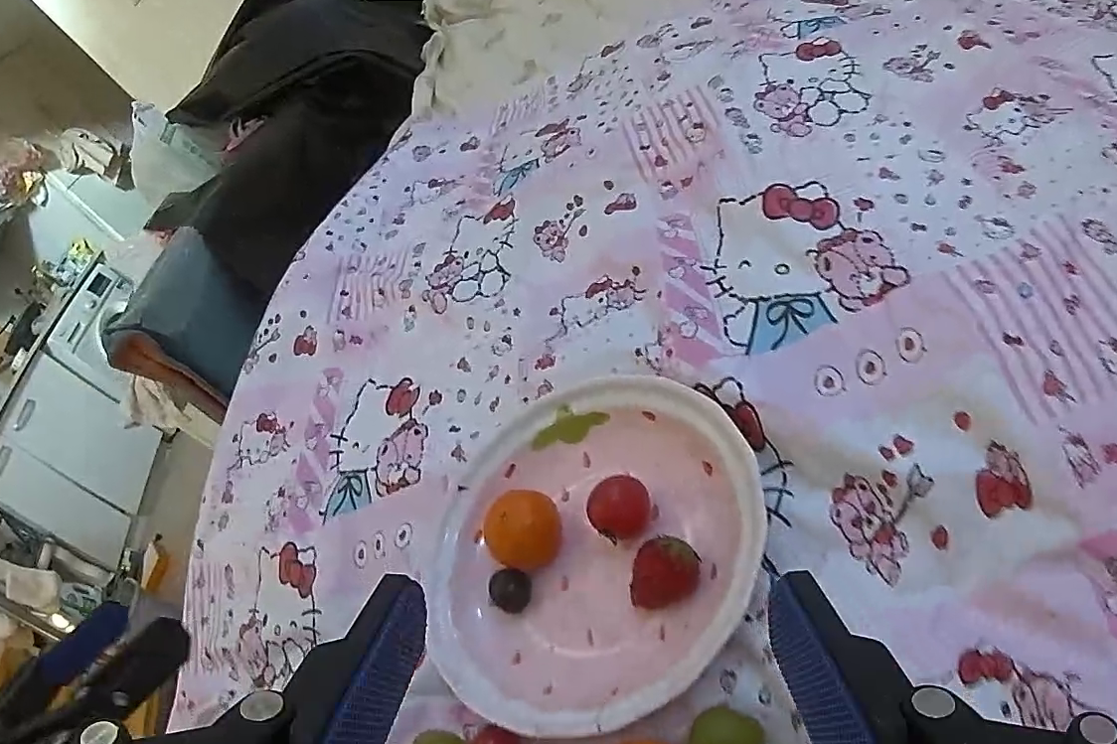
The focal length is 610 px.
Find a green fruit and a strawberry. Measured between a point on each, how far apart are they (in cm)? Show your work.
Green fruit: at (728, 739), depth ≈ 21.0 cm
Strawberry: at (668, 564), depth ≈ 27.4 cm
Gap in the image plane ≈ 6.0 cm
Depth gap = 27.4 - 21.0 = 6.4 cm
Total distance = sqrt(gap in the image plane^2 + depth gap^2) = sqrt(6.0^2 + 6.4^2) = 8.8 cm
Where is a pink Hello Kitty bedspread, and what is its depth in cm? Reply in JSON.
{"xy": [1032, 250], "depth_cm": 24.2}
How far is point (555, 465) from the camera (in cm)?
36.5
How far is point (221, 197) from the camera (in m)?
0.647
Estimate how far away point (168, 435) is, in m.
2.351
